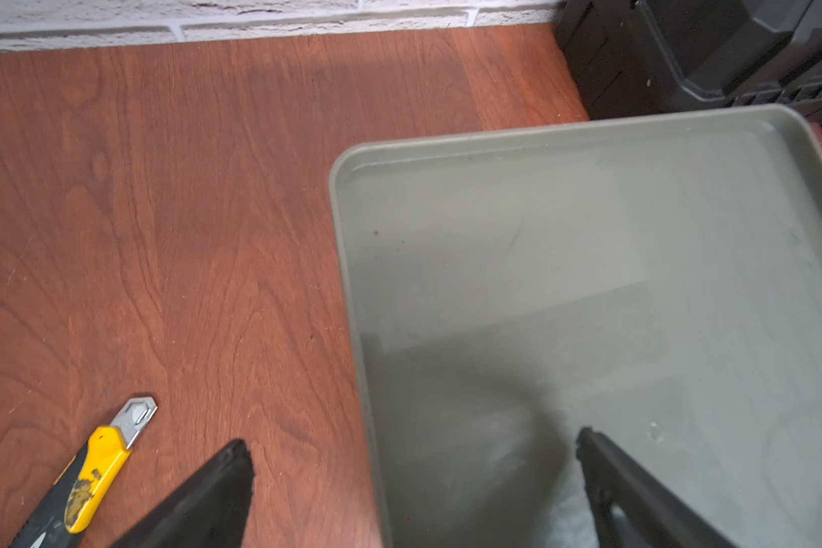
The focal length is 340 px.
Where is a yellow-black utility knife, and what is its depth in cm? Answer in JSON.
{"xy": [54, 528], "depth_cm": 22.1}
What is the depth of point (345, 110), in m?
0.362
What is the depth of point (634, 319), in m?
0.119
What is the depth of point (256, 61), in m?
0.361
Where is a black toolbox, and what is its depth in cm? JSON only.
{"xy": [685, 31], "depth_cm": 28.5}
